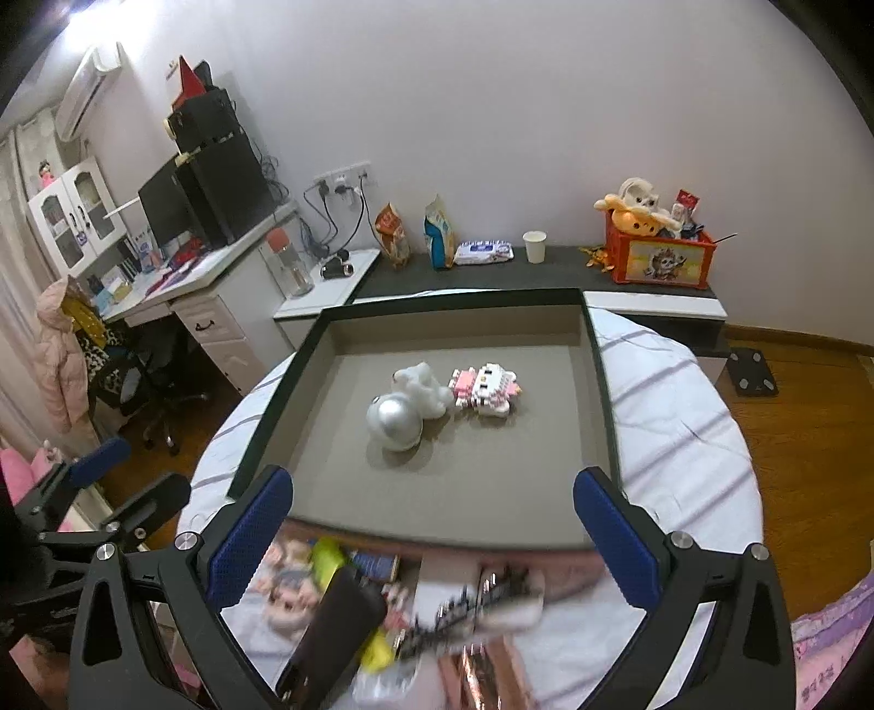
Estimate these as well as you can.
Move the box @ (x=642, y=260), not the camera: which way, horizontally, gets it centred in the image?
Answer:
left
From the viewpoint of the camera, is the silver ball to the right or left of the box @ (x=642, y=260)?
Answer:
left
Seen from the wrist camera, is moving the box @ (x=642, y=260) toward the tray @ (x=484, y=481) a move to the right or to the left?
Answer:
left
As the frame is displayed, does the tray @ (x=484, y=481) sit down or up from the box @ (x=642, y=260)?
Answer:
down
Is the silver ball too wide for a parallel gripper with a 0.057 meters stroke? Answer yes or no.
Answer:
no
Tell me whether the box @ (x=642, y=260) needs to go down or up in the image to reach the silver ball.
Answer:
down
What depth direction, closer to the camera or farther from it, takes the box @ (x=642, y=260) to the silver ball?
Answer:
closer
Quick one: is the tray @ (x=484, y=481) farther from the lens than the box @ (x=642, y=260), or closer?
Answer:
closer
